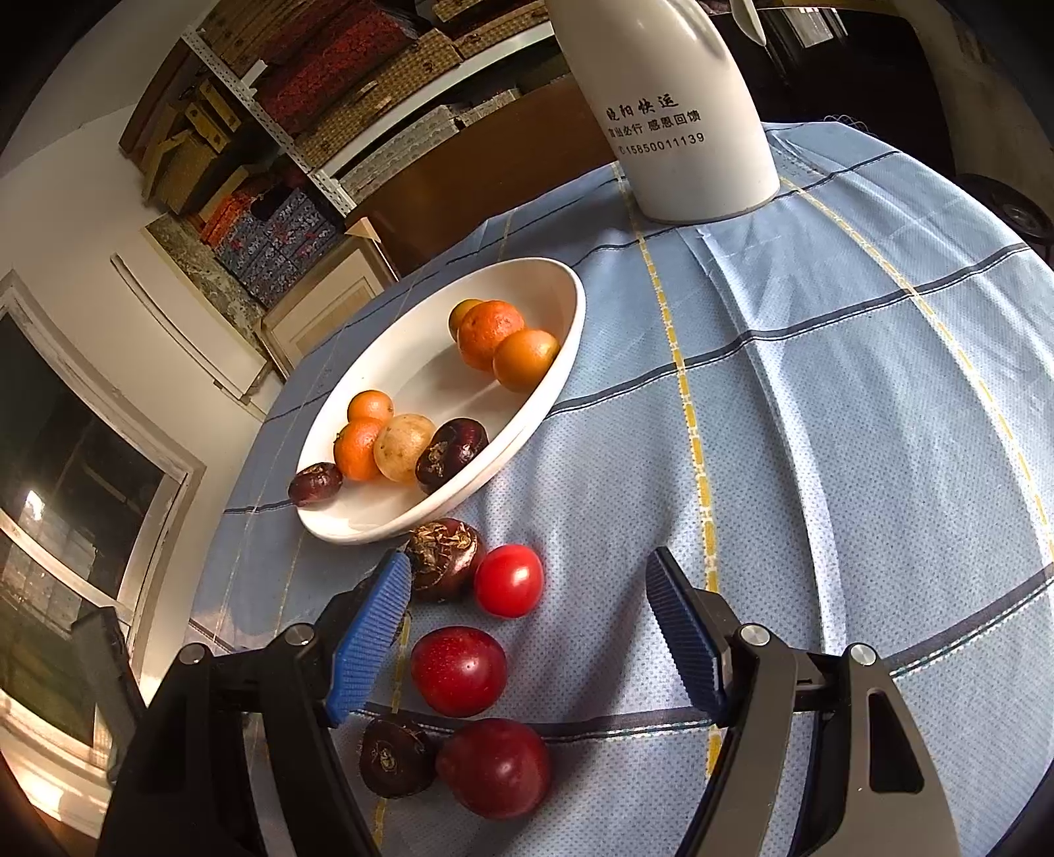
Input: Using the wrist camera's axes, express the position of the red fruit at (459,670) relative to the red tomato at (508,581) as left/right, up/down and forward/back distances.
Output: 1.8 cm to the left, then 2.9 cm down, then 2.4 cm back
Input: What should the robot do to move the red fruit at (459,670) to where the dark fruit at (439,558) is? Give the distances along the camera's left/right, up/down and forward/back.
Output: 1.6 cm to the left, then 3.1 cm up, then 4.7 cm forward
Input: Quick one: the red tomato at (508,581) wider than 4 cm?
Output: nope
